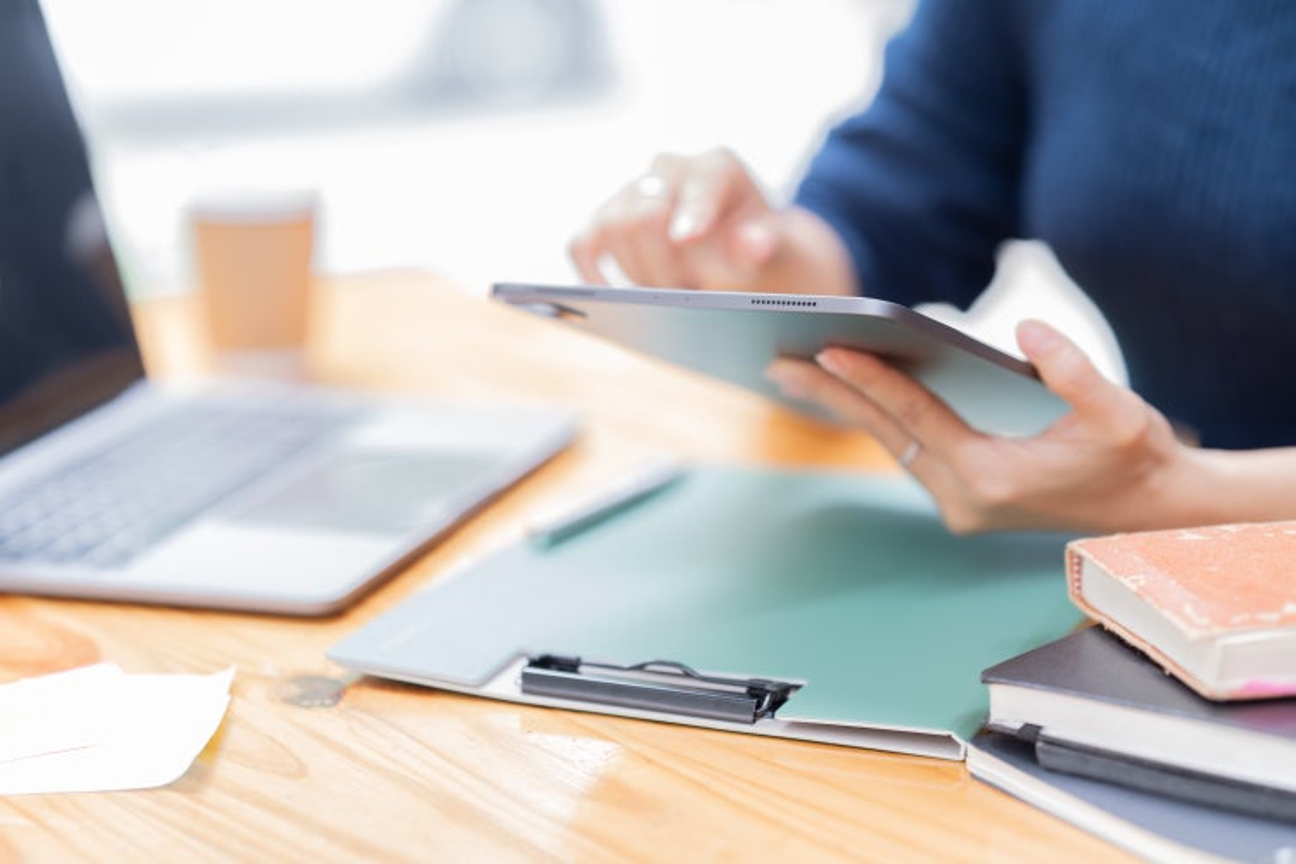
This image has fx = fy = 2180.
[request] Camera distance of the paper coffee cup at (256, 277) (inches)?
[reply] 51.5
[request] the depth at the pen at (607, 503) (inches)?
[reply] 40.2
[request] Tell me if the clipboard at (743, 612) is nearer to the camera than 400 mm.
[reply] No.
